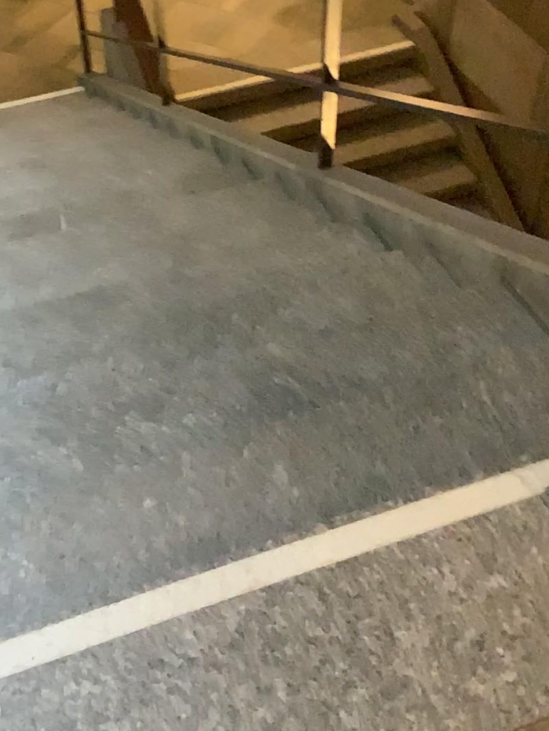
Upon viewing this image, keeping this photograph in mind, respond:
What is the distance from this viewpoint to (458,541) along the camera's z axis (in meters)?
1.60

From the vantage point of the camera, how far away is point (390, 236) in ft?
9.32

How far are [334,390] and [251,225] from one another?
116 cm

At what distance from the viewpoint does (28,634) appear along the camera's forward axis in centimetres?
151

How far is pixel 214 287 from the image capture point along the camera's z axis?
2.75m

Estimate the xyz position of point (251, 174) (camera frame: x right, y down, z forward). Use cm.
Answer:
(-8, -65, 370)

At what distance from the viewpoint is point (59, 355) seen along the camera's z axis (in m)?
2.50

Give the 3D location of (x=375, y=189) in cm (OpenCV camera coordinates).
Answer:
(27, -48, 296)

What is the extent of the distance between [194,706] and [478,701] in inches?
14.1

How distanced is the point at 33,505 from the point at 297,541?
524 mm

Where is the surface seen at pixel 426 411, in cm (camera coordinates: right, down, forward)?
(27, 8, 200)

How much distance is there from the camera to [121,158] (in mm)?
4326

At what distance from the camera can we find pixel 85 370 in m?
2.40

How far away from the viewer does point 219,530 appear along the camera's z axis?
1.76 metres

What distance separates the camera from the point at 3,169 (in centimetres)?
459
